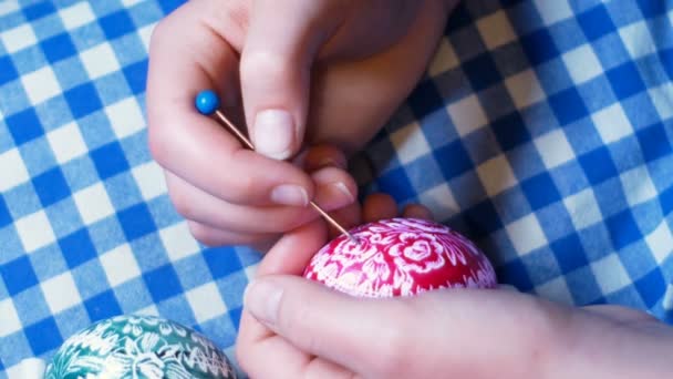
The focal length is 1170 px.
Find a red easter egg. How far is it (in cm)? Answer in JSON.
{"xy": [401, 260], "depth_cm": 33.3}
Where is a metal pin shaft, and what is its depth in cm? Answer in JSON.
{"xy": [252, 147], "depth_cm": 35.9}
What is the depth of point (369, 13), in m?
0.371
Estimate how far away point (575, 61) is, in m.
0.422
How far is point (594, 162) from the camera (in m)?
0.417
